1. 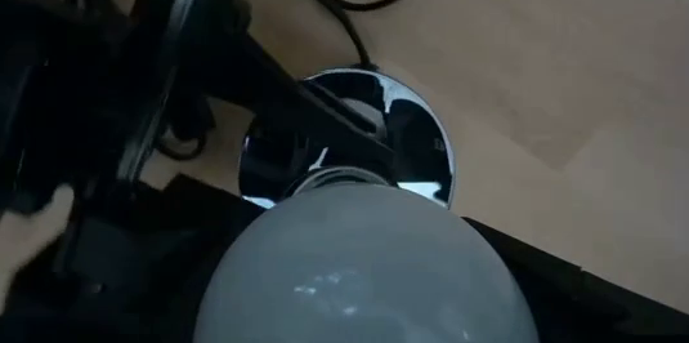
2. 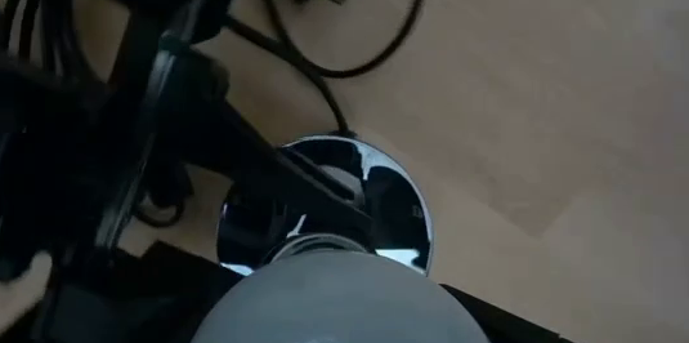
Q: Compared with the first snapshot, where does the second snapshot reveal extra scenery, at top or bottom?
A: Top
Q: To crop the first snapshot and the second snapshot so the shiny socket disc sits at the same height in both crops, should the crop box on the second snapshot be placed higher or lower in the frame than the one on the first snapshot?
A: Lower
